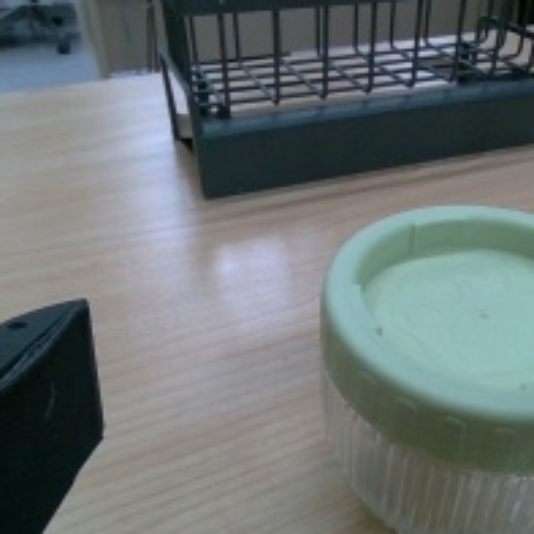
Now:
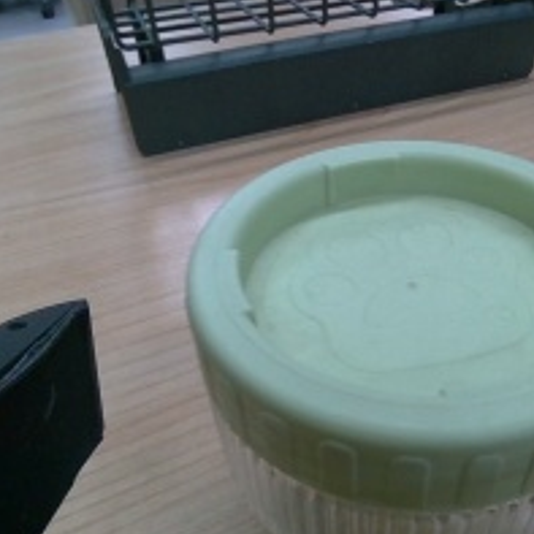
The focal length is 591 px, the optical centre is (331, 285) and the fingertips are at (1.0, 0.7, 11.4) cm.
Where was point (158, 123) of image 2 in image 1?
[222, 172]
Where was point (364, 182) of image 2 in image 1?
[439, 237]
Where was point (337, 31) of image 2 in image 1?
[379, 97]
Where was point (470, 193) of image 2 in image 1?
[521, 249]
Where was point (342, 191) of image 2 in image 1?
[423, 243]
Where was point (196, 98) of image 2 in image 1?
[257, 151]
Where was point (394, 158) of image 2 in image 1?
[463, 220]
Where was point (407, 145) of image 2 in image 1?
[471, 209]
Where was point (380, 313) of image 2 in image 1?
[463, 335]
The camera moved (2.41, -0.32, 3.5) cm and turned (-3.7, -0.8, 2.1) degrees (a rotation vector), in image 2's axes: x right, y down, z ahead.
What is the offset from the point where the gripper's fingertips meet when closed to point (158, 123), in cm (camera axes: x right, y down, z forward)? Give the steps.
In image 1: (222, 172)
Lens distortion: small
With the camera's turn undone = (222, 172) rotated by (3.7, 0.8, -2.1) degrees = (224, 136)
Disparity in x = 224 − 158 = 66 px
Pixels from centre = 224 − 331 = -107 px
Depth = (focal length × move right − pixels from centre × move ahead) ÷ disparity = (591 × 2.41 − (-107) × 3.5) ÷ 66 = (1424.31 − (-374.5)) ÷ 66 = 1798.81 ÷ 66 = 27.3 cm
Right of the camera = (x − centre x) × depth ÷ focal length = (158 − 331) × 27.3 ÷ 591 = -8.0 cm
Down from the camera = (y − centre y) × depth ÷ focal length = (123 − 285) × 27.3 ÷ 591 = -7.5 cm
Offset = (right, down, depth) − fingertips = (-8.0, -7.5, 27.3) − (1.0, 0.7, 11.4) = (-9.0, -8.2, 15.9) cm
Between the fingers? no
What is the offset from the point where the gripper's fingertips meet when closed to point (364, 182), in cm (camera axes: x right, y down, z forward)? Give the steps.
In image 1: (439, 237)
Lens distortion: small
With the camera's turn undone = (439, 237) rotated by (3.7, 0.8, -2.1) degrees = (446, 194)
Disparity in x = 446 − 364 = 82 px
Pixels from centre = 446 − 331 = 115 px
Depth = (focal length × move right − pixels from centre × move ahead) ÷ disparity = (591 × 2.41 − 115 × 3.5) ÷ 82 = (1424.31 − 402.5) ÷ 82 = 1021.81 ÷ 82 = 12.5 cm
Right of the camera = (x − centre x) × depth ÷ focal length = (364 − 331) × 12.5 ÷ 591 = 0.7 cm
Down from the camera = (y − centre y) × depth ÷ focal length = (182 − 285) × 12.5 ÷ 591 = -2.2 cm
Offset = (right, down, depth) − fingertips = (0.7, -2.2, 12.5) − (1.0, 0.7, 11.4) = (-0.3, -2.9, 1.1) cm
Between the fingers? no
